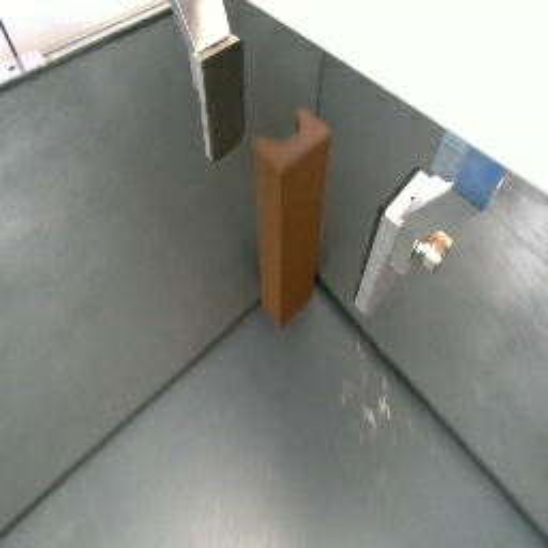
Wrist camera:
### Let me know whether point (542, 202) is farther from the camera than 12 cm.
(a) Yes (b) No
(a) Yes

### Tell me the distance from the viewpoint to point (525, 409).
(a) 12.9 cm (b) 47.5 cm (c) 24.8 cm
(c) 24.8 cm

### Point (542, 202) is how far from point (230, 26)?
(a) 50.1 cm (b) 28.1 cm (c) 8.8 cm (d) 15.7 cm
(b) 28.1 cm

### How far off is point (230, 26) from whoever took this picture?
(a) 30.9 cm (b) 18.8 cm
(a) 30.9 cm

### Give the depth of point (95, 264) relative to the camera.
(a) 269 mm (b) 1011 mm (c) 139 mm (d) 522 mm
(a) 269 mm

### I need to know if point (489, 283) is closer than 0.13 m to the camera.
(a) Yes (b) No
(b) No

